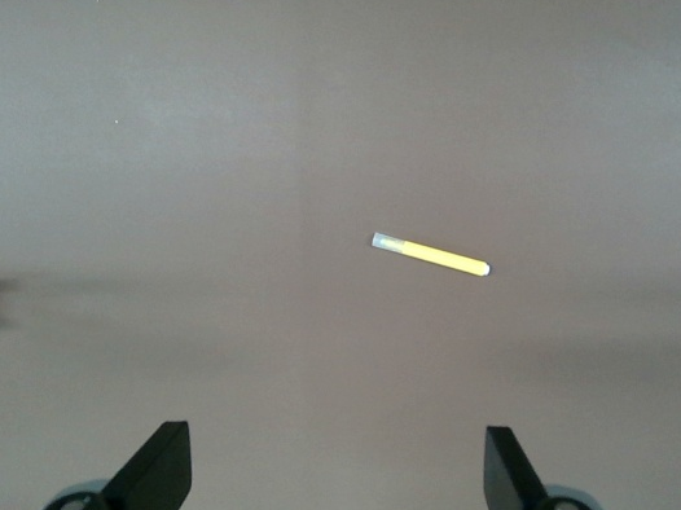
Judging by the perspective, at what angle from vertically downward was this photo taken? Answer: 14 deg
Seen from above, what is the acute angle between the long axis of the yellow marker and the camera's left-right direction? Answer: 14 deg
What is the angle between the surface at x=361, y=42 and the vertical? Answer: 90 deg
